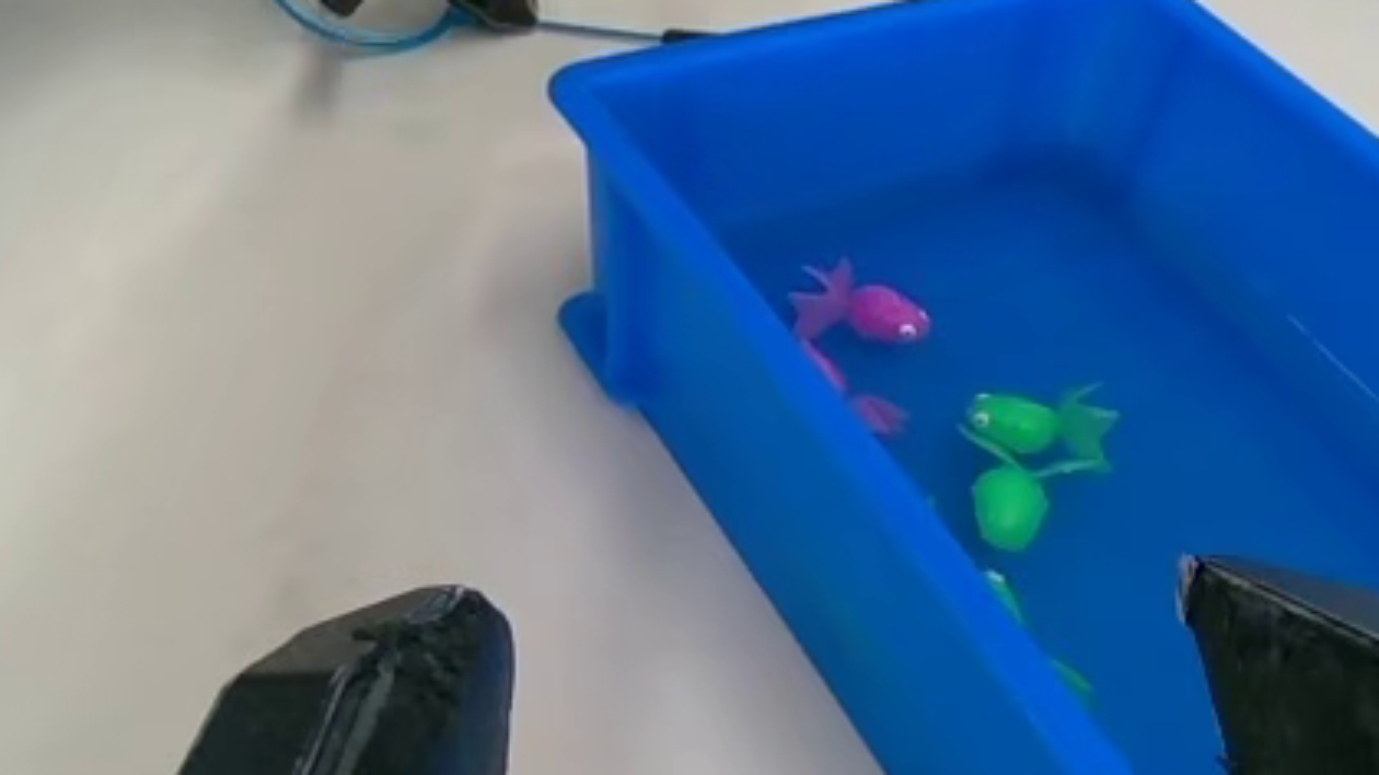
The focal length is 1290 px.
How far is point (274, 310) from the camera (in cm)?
38.2
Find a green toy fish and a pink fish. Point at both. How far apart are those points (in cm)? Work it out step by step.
Green toy fish: at (1016, 425), depth ~ 33.8 cm
Pink fish: at (884, 316), depth ~ 36.0 cm
Difference across the image ~ 4.6 cm
Depth difference = 36.0 - 33.8 = 2.2 cm
Distance = sqrt(difference across the image**2 + depth difference**2) = sqrt(4.6**2 + 2.2**2) = 5.1 cm
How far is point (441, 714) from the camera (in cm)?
7.4
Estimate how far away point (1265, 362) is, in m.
0.38
